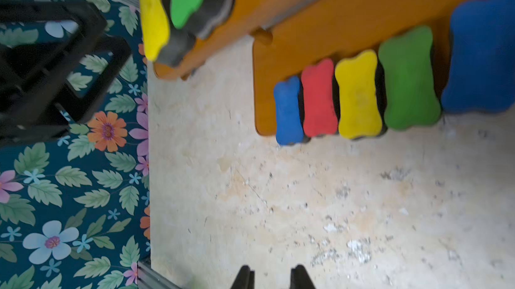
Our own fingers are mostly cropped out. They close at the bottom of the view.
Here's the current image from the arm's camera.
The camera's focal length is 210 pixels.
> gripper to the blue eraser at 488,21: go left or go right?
right
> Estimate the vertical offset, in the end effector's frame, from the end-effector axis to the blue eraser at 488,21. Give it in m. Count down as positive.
-0.10
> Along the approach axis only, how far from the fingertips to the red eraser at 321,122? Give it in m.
0.14
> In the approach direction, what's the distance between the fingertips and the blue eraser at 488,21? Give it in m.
0.10
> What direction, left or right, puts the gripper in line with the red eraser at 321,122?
right
